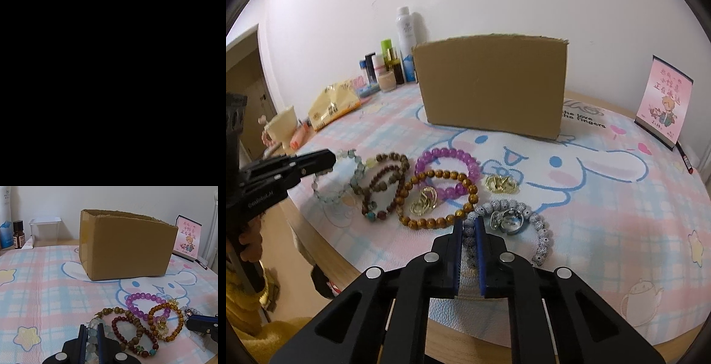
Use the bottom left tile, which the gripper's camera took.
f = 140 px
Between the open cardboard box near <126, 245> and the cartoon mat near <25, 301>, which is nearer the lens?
cartoon mat

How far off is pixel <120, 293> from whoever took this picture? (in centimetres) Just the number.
24.0

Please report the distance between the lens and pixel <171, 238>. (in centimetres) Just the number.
26.3

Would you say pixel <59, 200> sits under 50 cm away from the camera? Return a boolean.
True

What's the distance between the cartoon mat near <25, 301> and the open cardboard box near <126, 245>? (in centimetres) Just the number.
18.2

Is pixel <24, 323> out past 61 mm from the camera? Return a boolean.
True

